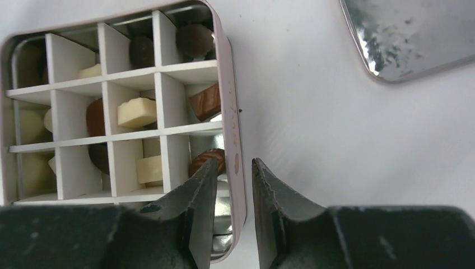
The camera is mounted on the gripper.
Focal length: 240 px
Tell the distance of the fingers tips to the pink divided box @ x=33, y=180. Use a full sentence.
The pink divided box lies roughly 18.1 cm from the fingertips.
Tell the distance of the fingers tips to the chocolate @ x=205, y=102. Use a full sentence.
The chocolate @ x=205, y=102 lies roughly 6.8 cm from the fingertips.
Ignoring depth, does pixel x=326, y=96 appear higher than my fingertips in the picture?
Yes.
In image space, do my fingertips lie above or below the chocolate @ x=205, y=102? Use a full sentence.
The fingertips appear below the chocolate @ x=205, y=102 in the image.
